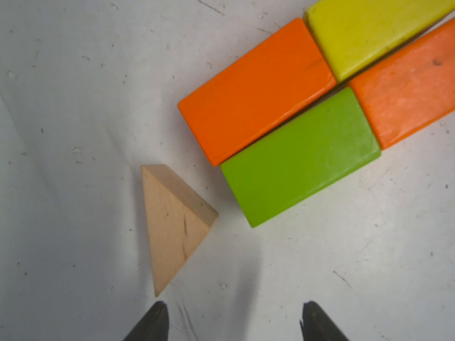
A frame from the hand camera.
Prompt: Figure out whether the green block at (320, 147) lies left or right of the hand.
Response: Right

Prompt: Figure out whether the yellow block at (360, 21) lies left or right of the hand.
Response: Right

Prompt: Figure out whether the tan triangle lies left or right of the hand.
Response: Left

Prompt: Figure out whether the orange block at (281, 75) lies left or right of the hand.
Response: Right

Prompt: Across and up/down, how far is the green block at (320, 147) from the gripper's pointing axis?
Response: Right by 3.3 cm / up by 6.0 cm

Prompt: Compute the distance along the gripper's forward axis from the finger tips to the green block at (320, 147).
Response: Approximately 1 inch

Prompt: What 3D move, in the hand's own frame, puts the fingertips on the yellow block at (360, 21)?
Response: Right by 4.7 cm / up by 10.2 cm / forward by 4.2 cm

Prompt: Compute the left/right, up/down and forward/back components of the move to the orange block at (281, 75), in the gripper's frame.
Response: Right by 1.8 cm / up by 8.5 cm / forward by 3.7 cm

